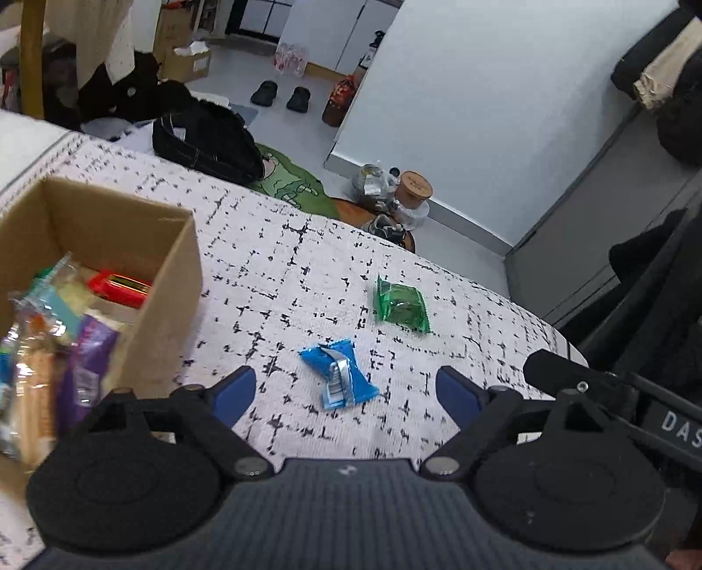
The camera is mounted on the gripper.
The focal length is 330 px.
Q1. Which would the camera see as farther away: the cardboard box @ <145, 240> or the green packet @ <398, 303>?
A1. The green packet

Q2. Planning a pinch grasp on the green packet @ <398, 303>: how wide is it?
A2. Approx. 5.2 centimeters

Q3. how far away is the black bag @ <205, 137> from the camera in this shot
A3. Approx. 84.3 centimeters

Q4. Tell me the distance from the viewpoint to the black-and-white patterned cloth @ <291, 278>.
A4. Approx. 31.2 centimeters

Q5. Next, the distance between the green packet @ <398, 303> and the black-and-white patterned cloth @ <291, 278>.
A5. Approx. 10.5 centimeters

